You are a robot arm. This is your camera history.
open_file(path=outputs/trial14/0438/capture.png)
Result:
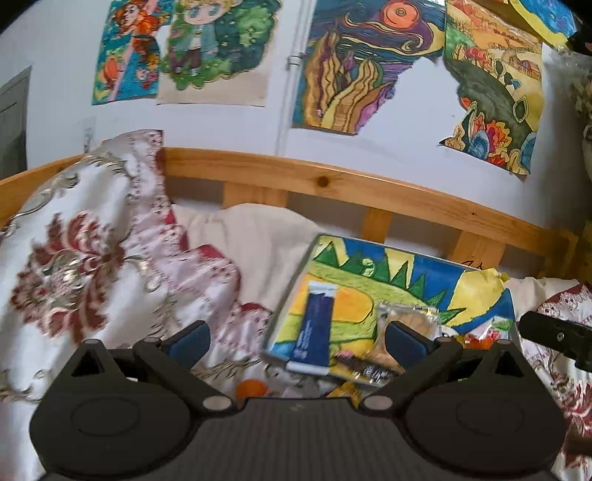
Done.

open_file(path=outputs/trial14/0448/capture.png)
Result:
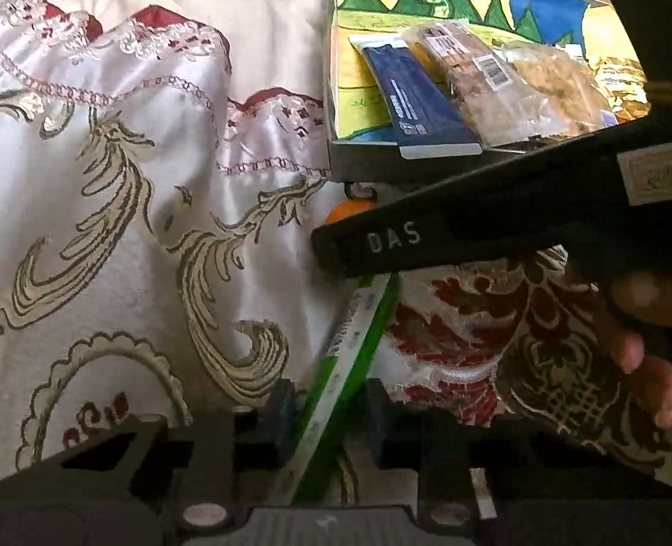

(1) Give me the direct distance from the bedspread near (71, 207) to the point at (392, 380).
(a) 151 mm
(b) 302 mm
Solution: (a) 151 mm
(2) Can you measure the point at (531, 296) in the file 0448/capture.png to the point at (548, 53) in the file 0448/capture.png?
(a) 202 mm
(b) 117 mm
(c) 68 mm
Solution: (a) 202 mm
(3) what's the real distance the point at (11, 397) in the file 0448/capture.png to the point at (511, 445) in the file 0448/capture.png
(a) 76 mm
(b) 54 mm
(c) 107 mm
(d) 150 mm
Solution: (d) 150 mm
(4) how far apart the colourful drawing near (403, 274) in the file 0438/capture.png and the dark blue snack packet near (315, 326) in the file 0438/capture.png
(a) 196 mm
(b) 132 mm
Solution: (a) 196 mm
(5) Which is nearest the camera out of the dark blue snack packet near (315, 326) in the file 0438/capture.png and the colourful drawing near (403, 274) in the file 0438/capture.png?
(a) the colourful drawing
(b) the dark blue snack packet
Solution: (b) the dark blue snack packet
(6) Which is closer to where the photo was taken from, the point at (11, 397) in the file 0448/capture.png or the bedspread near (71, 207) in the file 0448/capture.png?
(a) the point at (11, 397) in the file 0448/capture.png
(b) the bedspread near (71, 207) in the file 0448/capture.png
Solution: (a) the point at (11, 397) in the file 0448/capture.png
